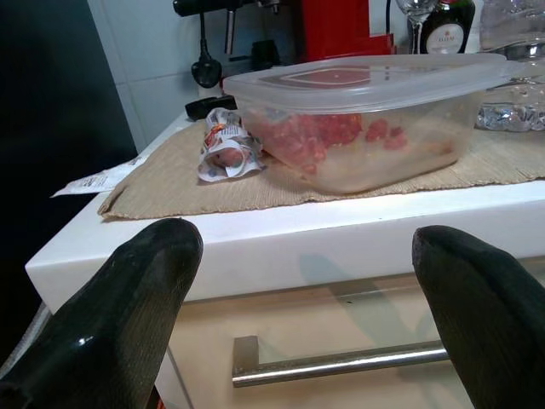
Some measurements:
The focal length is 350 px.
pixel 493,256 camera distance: 7.2 centimetres
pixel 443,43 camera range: 55.4 centimetres
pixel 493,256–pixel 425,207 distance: 10.3 centimetres
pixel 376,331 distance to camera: 21.2 centimetres
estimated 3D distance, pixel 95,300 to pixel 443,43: 64.3 centimetres
